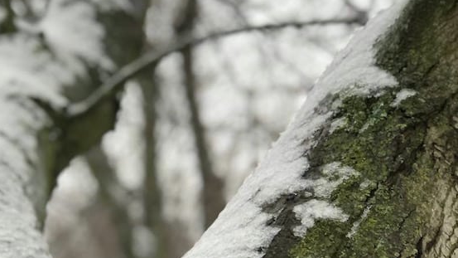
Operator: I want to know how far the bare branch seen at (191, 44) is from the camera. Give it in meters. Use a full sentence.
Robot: In camera coordinates, the bare branch seen at (191, 44) has a depth of 2.484 m.
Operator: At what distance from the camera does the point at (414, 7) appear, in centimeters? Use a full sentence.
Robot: From where the picture was taken, the point at (414, 7) is about 154.3 cm away.
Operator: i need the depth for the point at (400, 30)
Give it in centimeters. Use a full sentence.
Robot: The z-distance from the camera to the point at (400, 30) is 155.1 cm.
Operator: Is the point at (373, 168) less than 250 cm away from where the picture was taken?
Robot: yes
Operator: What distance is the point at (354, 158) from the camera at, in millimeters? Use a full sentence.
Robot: The distance between the lens and the point at (354, 158) is 1476 mm.
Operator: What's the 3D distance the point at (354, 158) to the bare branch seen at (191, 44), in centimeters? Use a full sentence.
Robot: The actual distance between the point at (354, 158) and the bare branch seen at (191, 44) is close to 105.3 cm.
